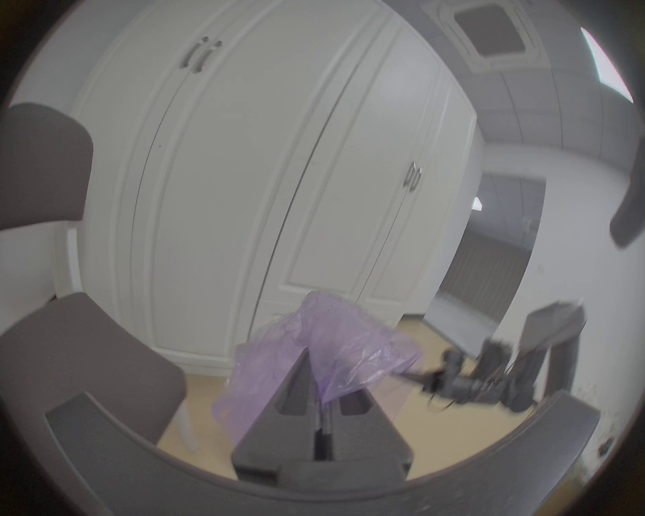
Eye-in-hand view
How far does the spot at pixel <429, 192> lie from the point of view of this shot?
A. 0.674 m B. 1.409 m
A. 0.674 m
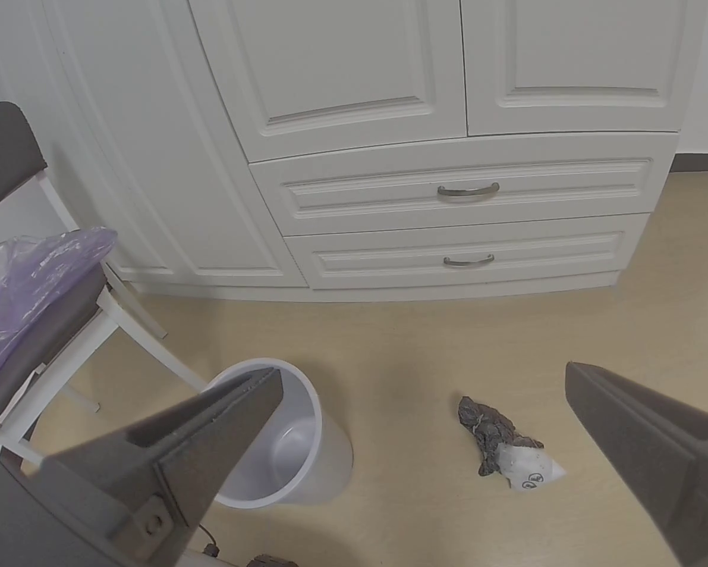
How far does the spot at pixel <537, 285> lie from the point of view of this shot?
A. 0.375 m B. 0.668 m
B. 0.668 m
